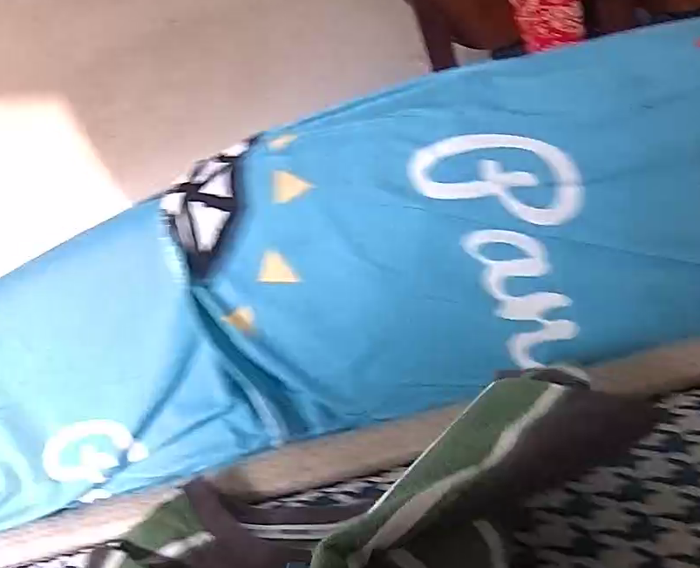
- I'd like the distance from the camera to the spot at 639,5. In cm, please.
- Roughly 95.9 centimetres
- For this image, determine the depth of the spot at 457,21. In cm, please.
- Roughly 127.8 centimetres
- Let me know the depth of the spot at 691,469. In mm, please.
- Roughly 231 millimetres
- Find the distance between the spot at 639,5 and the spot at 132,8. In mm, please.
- Roughly 865 millimetres
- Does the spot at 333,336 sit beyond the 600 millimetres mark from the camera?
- No
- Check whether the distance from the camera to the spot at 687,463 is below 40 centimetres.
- Yes
